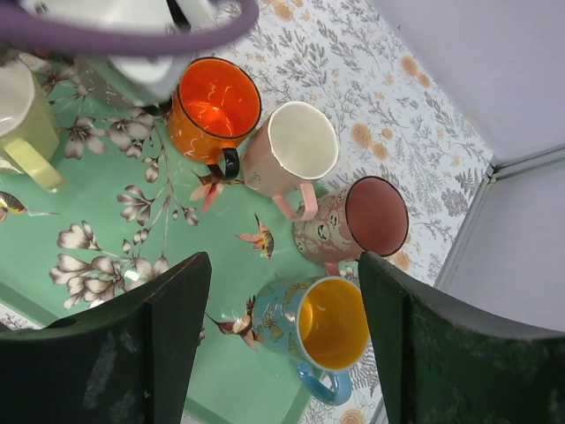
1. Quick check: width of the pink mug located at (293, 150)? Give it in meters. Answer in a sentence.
I'd estimate 0.089 meters.
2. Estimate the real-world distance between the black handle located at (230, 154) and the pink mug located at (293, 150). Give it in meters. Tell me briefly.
About 0.080 meters.
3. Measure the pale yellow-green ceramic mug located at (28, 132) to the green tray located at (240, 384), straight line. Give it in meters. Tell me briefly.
approx 0.314 meters
